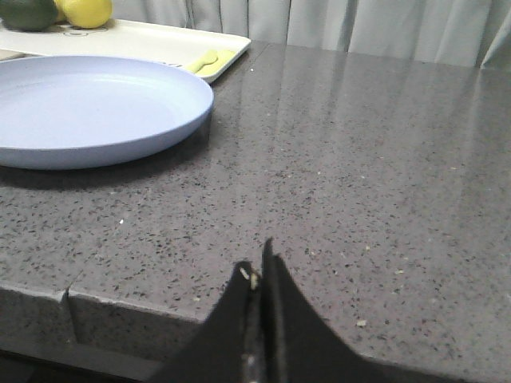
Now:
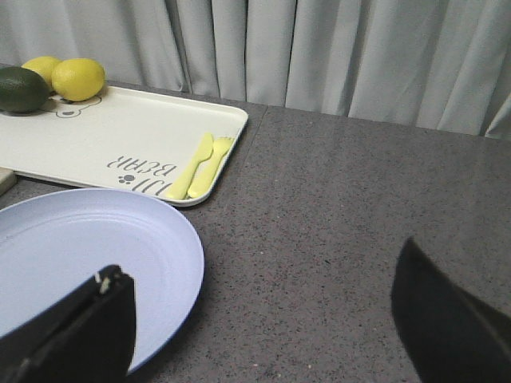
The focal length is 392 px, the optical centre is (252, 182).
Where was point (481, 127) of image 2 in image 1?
[476, 59]
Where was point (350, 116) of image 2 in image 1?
[350, 51]
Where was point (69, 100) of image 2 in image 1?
[77, 27]
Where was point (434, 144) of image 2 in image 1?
[432, 70]
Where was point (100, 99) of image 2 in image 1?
[106, 29]
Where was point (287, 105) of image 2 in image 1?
[289, 42]
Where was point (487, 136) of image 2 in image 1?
[483, 67]
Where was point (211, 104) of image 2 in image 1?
[212, 33]
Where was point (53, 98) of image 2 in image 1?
[62, 26]
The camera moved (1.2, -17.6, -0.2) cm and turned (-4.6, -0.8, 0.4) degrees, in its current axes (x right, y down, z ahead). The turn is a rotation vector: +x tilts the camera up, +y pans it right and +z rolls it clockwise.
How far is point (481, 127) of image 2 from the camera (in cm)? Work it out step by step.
Match in image 1: (476, 59)
Lens distortion: small
With the camera's turn undone = (476, 59) rotated by (4.6, 0.8, -0.4) degrees = (489, 21)
Parallax in y = 21 - 127 = -106 px
Pixels from centre = 21 - 182 = -161 px
Depth = (focal length * move down - pixels from centre * move ahead) / parallax = (392 * (-17.6) - (-161) * (-0.2)) / (-106) = (-6899.2 - 32.2) / (-106) = -6931.4 / (-106) = 65.4 cm
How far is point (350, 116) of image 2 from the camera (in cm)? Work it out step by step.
Match in image 1: (350, 51)
Lens distortion: small
With the camera's turn undone = (350, 51) rotated by (4.6, 0.8, -0.4) degrees = (358, 14)
Parallax in y = 14 - 116 = -102 px
Pixels from centre = 14 - 182 = -168 px
Depth = (focal length * move down - pixels from centre * move ahead) / parallax = (392 * (-17.6) - (-168) * (-0.2)) / (-102) = (-6899.2 - 33.6) / (-102) = -6932.8 / (-102) = 68.0 cm
